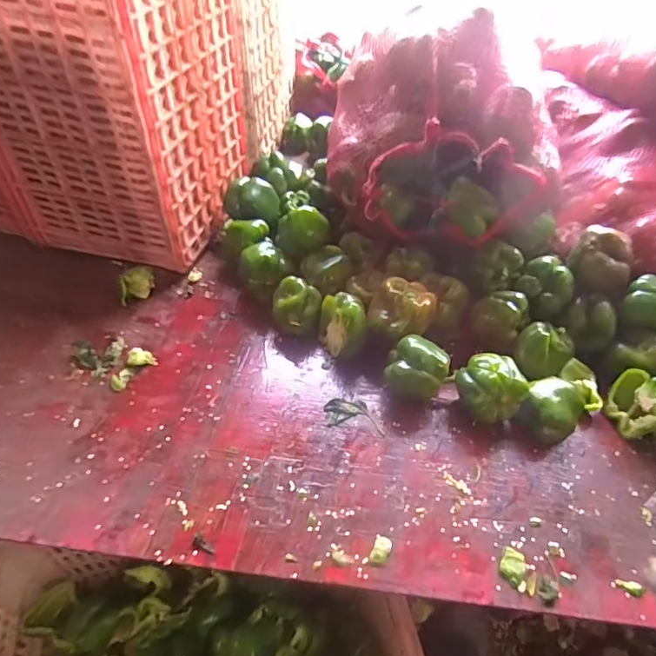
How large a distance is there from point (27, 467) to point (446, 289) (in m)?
0.635

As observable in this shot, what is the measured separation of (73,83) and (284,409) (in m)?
0.542

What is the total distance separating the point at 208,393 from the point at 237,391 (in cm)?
4.2

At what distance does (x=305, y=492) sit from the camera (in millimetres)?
597

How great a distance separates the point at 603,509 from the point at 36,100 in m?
1.004

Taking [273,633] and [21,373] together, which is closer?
[273,633]

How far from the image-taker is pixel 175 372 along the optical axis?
2.448 feet

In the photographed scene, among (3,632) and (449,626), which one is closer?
(3,632)

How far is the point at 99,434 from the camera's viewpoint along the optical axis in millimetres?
661

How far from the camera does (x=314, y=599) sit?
702mm

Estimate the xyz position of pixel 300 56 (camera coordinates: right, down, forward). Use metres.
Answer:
(-0.070, -0.726, 1.446)

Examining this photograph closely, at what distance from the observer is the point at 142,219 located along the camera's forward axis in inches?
33.75

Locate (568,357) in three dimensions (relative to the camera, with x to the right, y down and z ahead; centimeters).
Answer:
(37.2, 4.9, 73.2)

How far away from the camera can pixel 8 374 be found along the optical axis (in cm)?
74.6

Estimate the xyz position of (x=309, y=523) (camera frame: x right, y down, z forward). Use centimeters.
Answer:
(-2.2, 23.8, 56.7)

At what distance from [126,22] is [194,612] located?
0.778m

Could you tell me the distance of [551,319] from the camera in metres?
0.778

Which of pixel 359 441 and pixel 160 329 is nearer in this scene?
pixel 359 441

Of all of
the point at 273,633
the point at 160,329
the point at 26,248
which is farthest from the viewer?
the point at 26,248

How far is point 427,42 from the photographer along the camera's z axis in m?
0.781

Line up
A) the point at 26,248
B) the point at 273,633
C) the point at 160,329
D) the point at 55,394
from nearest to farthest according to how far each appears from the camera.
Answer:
the point at 273,633 < the point at 55,394 < the point at 160,329 < the point at 26,248

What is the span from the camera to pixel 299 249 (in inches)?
33.87

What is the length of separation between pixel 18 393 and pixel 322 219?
53.2 centimetres
